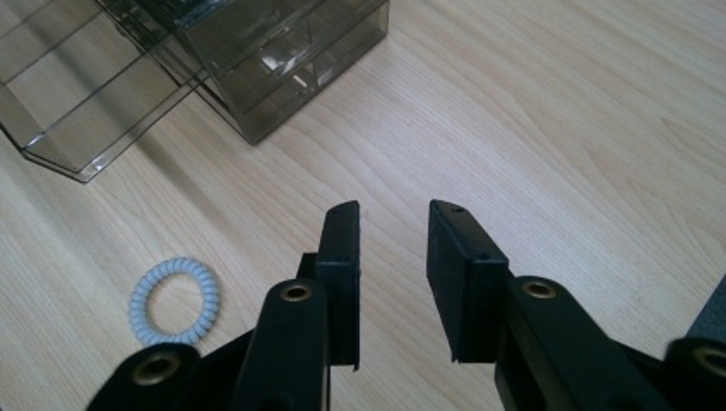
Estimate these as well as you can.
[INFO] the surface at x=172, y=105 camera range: 182 mm
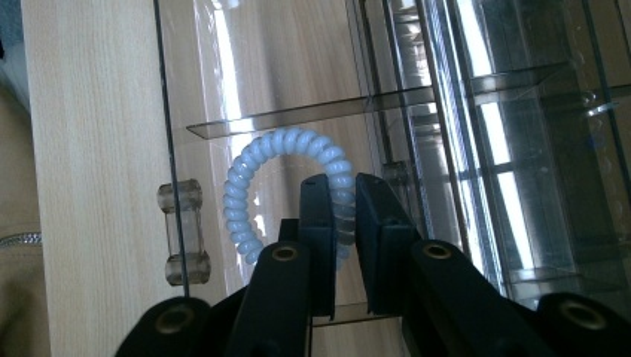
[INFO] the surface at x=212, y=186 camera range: 195 mm
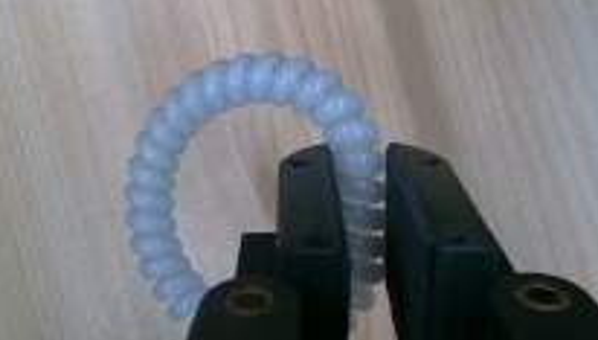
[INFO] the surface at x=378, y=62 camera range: 165 mm
